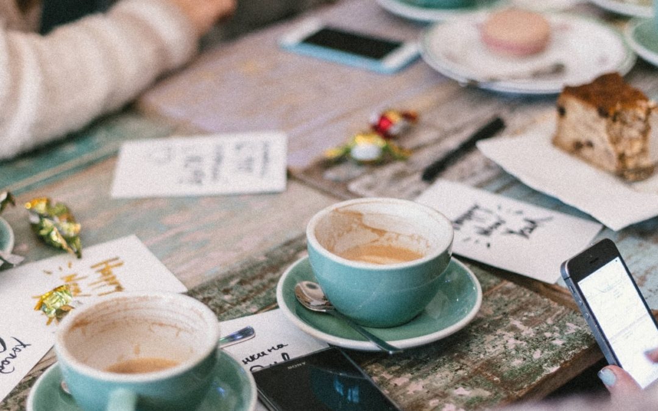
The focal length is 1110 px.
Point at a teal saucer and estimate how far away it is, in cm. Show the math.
Location: (401, 336)
Edge pixels: (284, 312), (477, 309)
Size in the image = √((477 − 284)² + (312 − 309)²) = 193 px
Real size ≈ 12.1 cm
Distance from the camera = focal length × real size / size in the image = 1110 × 12.1 / 193 = 69.6 cm
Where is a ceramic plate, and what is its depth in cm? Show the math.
Location: (516, 73)
Edge pixels: (423, 56), (634, 56)
Size in the image = 634 − 423 = 211 px
Real size ≈ 21.4 cm
Distance from the camera = focal length × real size / size in the image = 1110 × 21.4 / 211 = 112.6 cm
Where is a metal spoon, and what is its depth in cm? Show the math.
Location: (222, 344)
Edge pixels: (60, 387), (254, 330)
Size in the image = √((254 − 60)² + (387 − 330)²) = 202 px
Real size ≈ 12.8 cm
Distance from the camera = focal length × real size / size in the image = 1110 × 12.8 / 202 = 70.3 cm
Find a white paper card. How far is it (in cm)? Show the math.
Location: (509, 231)
Edge pixels: (416, 199), (580, 251)
Size in the image = √((580 − 416)² + (251 − 199)²) = 172 px
Real size ≈ 12.9 cm
Distance from the camera = focal length × real size / size in the image = 1110 × 12.9 / 172 = 83.2 cm
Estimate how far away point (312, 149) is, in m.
0.969
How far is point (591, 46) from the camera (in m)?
1.138
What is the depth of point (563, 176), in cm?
88.9
